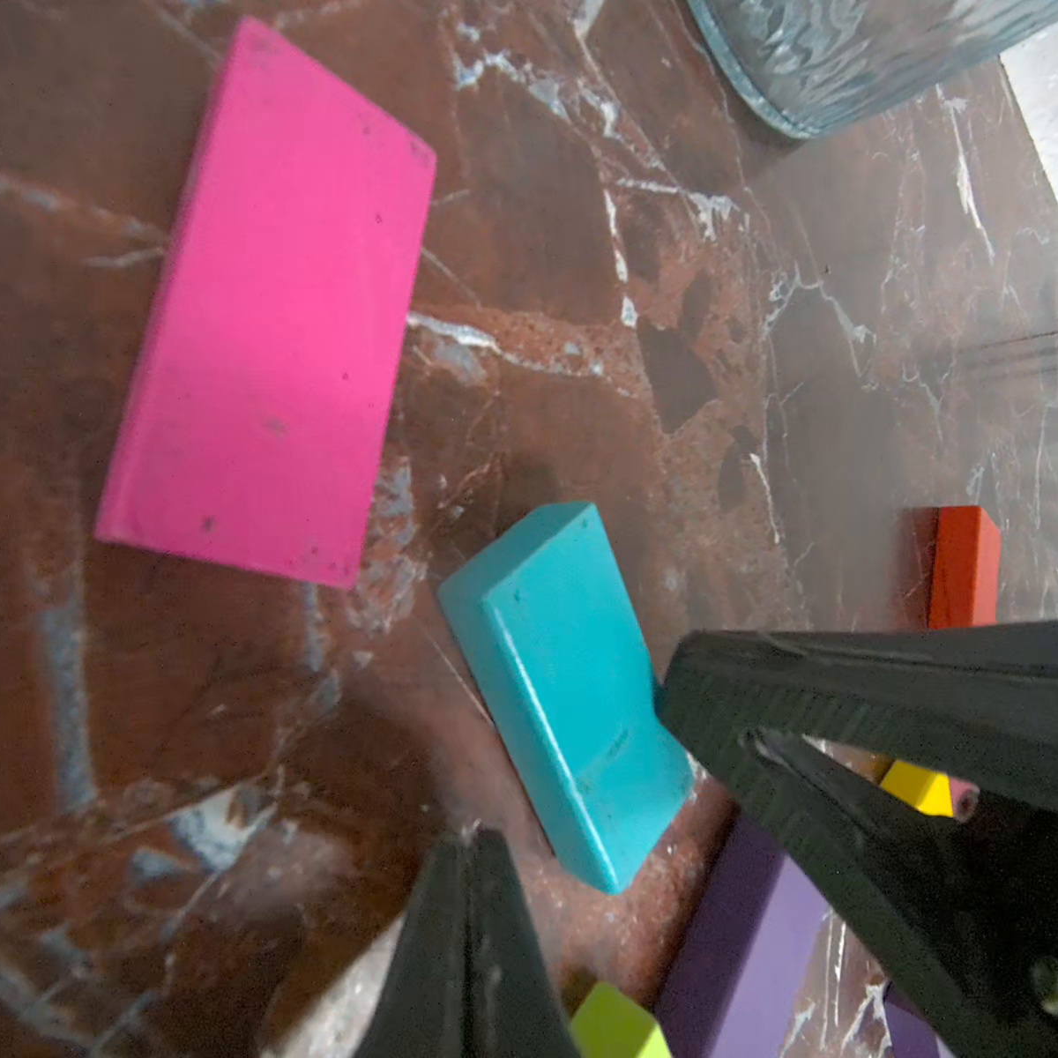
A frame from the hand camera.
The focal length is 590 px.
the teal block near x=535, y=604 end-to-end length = 62 millimeters
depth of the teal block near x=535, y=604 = 96 millimeters
